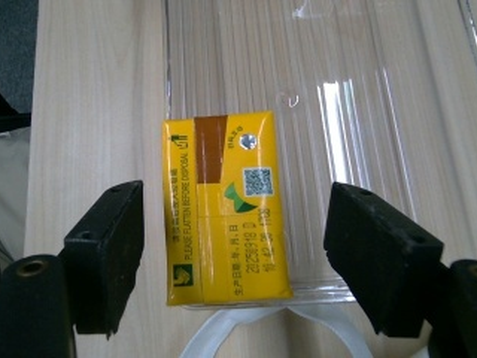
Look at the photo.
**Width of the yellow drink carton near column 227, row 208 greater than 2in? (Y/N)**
N.

